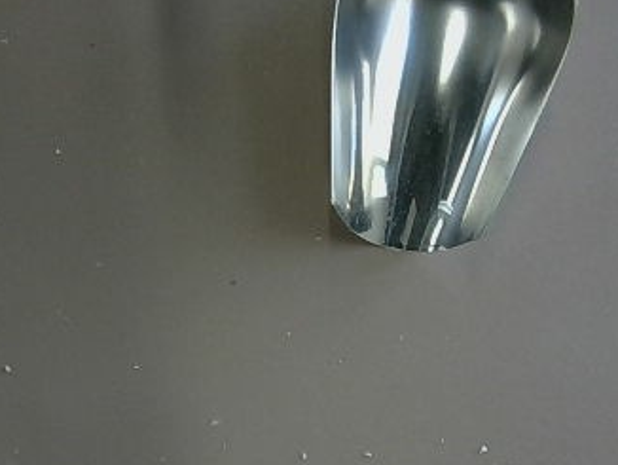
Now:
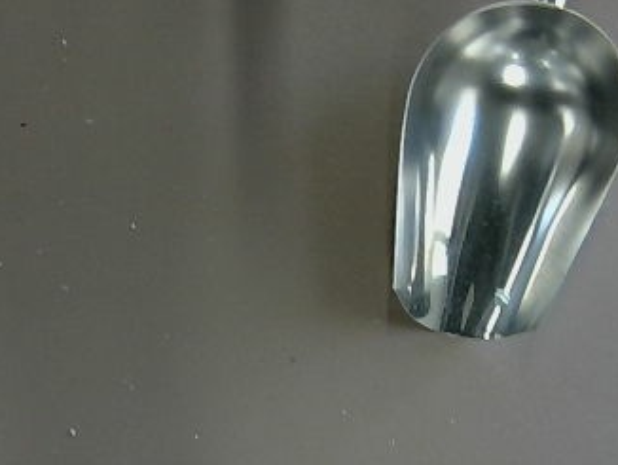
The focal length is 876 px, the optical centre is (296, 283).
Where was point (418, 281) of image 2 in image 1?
[356, 196]
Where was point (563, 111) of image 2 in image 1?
[505, 6]
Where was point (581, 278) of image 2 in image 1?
[528, 184]
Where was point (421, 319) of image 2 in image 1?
[364, 234]
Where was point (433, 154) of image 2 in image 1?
[367, 60]
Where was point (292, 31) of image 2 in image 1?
out of view
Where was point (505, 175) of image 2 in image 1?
[445, 78]
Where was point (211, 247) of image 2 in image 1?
[141, 169]
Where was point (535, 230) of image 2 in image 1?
[478, 135]
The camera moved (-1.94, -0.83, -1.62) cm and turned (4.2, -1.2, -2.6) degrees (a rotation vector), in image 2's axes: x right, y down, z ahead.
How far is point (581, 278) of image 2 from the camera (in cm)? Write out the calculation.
Same point in image 1: (528, 184)
Lens distortion: small
Without the rotation = (528, 184) rotated by (-4.2, 1.2, 2.6) degrees = (549, 259)
Disparity in x = 549 - 581 = -32 px
Pixels from centre = 549 - 296 = 253 px
Depth = (focal length * move right - pixels from centre * move ahead) / disparity = (876 * (-1.94) - 253 * (-1.62)) / (-32) = (-1699.44 - (-409.86)) / (-32) = -1289.58 / (-32) = 40.3 cm
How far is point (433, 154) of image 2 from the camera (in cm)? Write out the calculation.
Same point in image 1: (367, 60)
Lens distortion: small
Without the rotation = (367, 60) rotated by (-4.2, 1.2, 2.6) degrees = (393, 131)
Disparity in x = 393 - 433 = -40 px
Pixels from centre = 393 - 296 = 97 px
Depth = (focal length * move right - pixels from centre * move ahead) / disparity = (876 * (-1.94) - 97 * (-1.62)) / (-40) = (-1699.44 - (-157.14)) / (-40) = -1542.3 / (-40) = 38.6 cm
